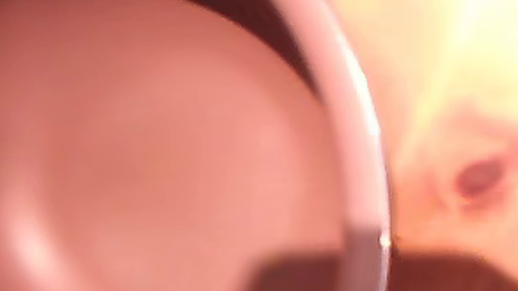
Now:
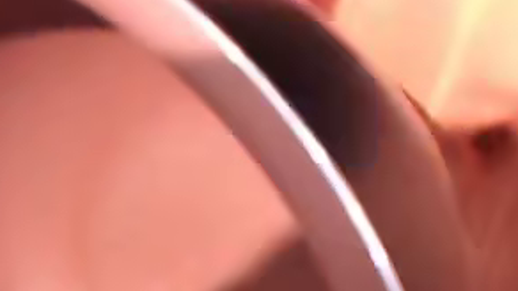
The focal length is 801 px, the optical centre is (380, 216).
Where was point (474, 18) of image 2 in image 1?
[465, 37]
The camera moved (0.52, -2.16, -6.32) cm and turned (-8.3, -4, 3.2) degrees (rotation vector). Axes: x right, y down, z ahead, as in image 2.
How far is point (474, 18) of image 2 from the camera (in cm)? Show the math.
In image 1: (465, 37)
Lens distortion: small
With the camera's turn undone = (465, 37) rotated by (8.3, 4, -3.2) degrees = (513, -99)
Disparity in y = -99 - 18 = -117 px
Pixels from centre = -99 - 216 = -315 px
Depth = (focal length * move down - pixels from centre * move ahead) / disparity = (801 * (-2.16) - (-315) * (-6.32)) / (-117) = (-1730.16 - 1990.8) / (-117) = -3720.96 / (-117) = 31.8 cm
